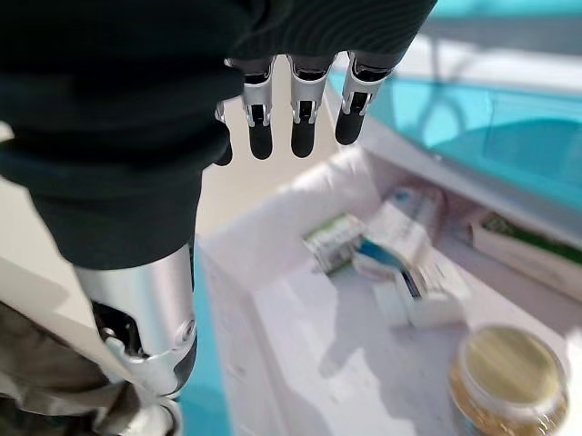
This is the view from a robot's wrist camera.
[request] What's the range from the camera to the spot at pixel (167, 411)? Give it in centimeters.
[reply] 83.3 centimeters
[request] dist the spot at pixel (308, 245) to the spot at pixel (400, 73)? Give it in centimeters.
[reply] 20.1 centimeters
[request] How far off is the spot at pixel (399, 307) from whoever took this picture? Give it in centimeters.
[reply] 26.4 centimeters
